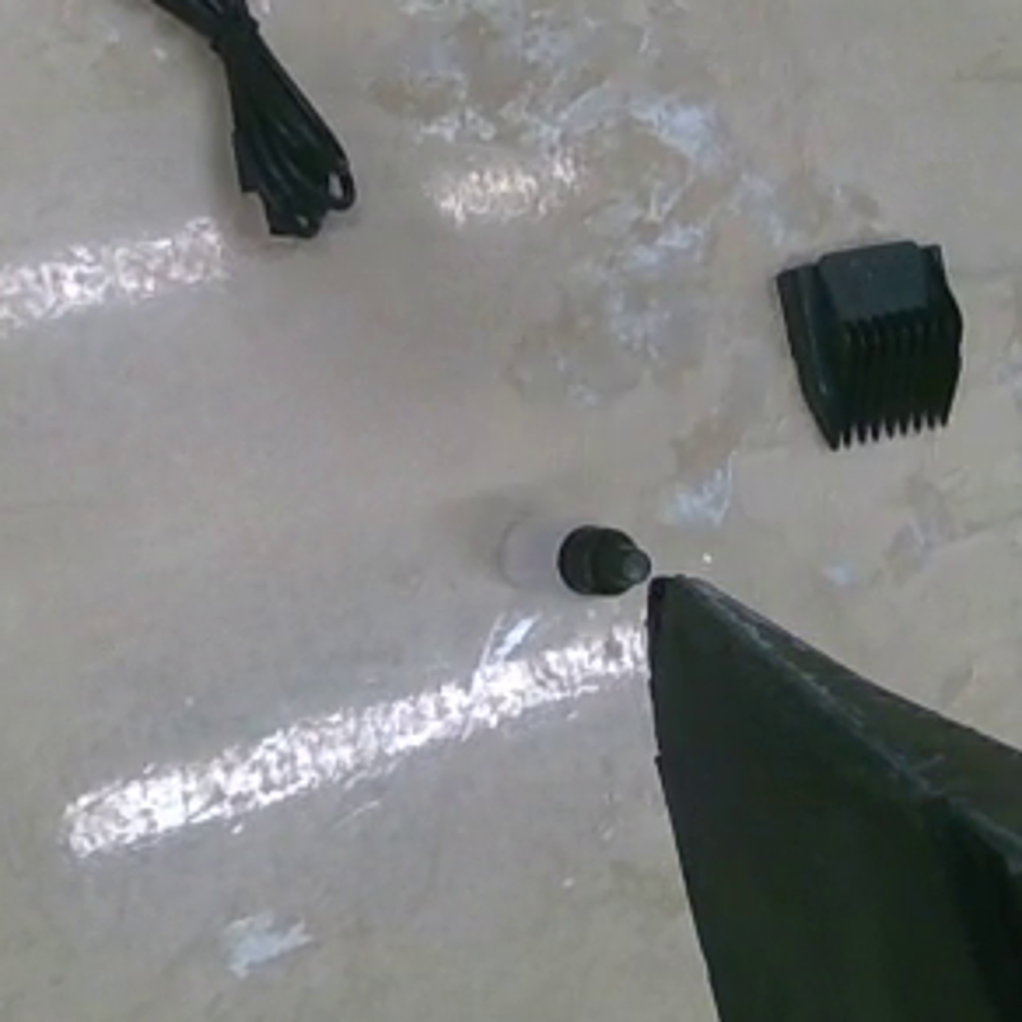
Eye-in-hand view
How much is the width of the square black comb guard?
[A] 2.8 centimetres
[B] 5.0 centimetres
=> B
